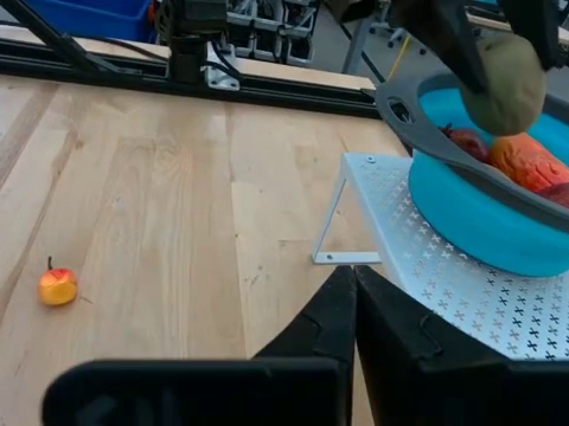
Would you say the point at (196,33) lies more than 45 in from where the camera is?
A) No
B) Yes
A
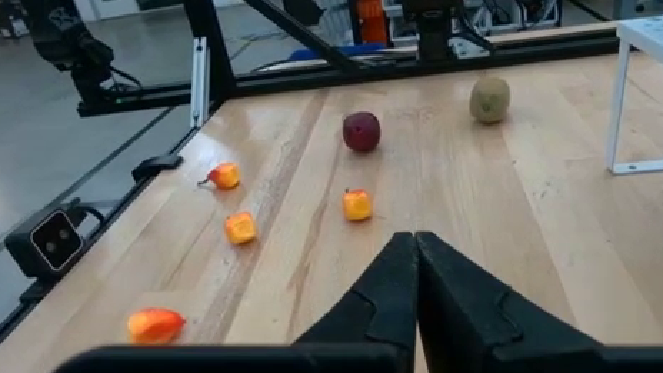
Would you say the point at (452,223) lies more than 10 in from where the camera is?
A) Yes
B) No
A
